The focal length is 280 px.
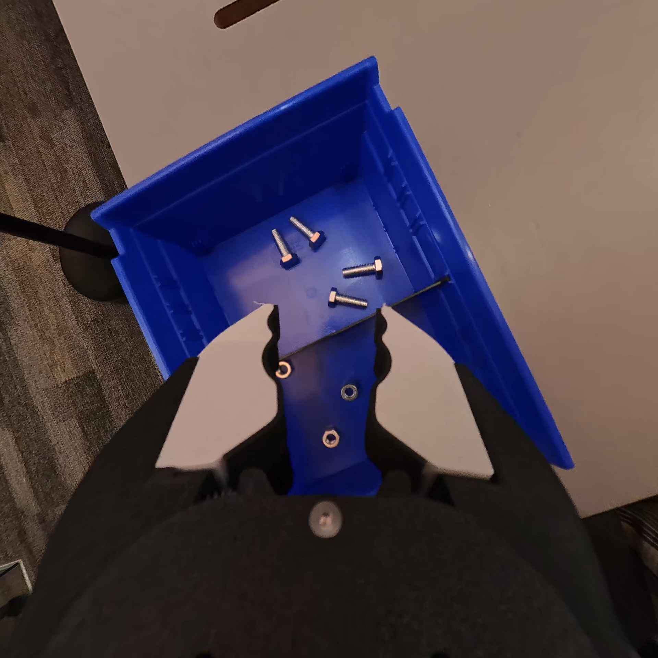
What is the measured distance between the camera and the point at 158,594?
41mm

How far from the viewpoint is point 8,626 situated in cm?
116.4

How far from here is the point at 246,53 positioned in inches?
11.03

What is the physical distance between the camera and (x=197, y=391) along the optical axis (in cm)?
7.9

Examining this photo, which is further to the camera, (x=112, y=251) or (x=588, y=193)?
(x=112, y=251)

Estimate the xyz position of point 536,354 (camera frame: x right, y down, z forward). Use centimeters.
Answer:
(19.8, 2.5, 26.3)

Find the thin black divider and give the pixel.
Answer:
(420, 292)

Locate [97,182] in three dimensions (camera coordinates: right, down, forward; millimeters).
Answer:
(-921, -584, 1098)

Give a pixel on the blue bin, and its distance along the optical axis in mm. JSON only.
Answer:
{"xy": [249, 156], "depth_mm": 198}

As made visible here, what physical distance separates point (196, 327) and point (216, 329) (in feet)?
0.083

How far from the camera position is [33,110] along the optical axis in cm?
111.2

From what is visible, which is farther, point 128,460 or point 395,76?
point 395,76

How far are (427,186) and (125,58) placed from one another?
358 mm

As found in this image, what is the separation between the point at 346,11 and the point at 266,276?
0.271 metres

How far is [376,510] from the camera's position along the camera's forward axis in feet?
0.167

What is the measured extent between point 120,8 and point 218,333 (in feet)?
1.184

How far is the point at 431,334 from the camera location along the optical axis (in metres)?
0.267

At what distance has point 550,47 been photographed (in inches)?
10.07

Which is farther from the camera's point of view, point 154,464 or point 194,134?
point 194,134
